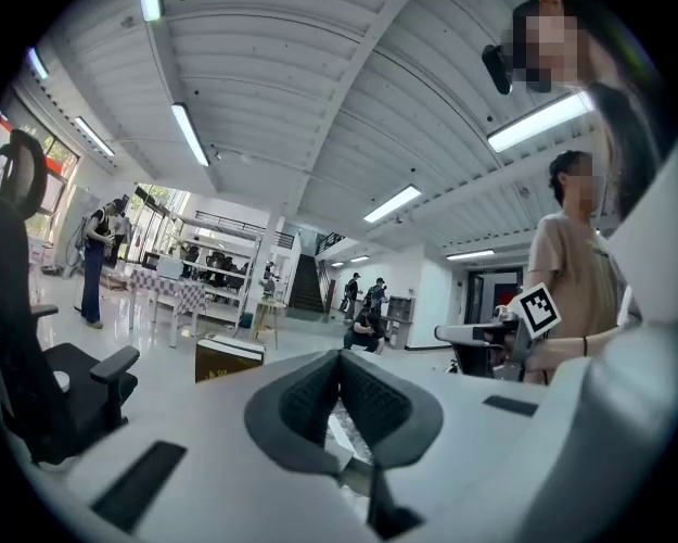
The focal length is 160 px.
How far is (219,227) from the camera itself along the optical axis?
2.770 meters

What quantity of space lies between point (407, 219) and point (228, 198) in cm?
389.1

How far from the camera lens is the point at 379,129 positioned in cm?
147.4

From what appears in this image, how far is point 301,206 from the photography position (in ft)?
11.886

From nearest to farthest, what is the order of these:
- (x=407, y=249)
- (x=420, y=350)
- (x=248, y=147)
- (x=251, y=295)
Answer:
(x=248, y=147) → (x=251, y=295) → (x=420, y=350) → (x=407, y=249)

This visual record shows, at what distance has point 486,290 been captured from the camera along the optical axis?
445.2cm

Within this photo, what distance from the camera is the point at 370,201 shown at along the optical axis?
2.913m

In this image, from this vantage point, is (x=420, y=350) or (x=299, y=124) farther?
(x=420, y=350)

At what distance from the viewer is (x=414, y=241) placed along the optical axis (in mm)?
4231

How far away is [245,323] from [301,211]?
9.061 ft

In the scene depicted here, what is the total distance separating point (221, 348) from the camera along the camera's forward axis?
0.299 meters

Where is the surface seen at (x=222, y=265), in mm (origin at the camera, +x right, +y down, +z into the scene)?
(-2630, -134, 3259)

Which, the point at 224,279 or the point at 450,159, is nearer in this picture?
the point at 450,159

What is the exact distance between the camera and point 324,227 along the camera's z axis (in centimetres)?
394.2

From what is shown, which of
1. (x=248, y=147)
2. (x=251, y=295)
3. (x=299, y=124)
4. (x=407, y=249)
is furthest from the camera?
(x=407, y=249)

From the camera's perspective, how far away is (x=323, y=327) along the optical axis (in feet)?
12.475

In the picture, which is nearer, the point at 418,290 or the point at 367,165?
the point at 367,165

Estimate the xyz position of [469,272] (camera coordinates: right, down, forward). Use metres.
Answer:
(4.469, 0.023, 4.770)

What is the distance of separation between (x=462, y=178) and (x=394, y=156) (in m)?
1.038

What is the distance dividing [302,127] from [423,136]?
143.3 cm

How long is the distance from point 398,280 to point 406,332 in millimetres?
1429

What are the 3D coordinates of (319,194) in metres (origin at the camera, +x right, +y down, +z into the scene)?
(-0.383, -1.506, 3.028)

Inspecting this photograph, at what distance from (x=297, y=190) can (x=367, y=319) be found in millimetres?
2535
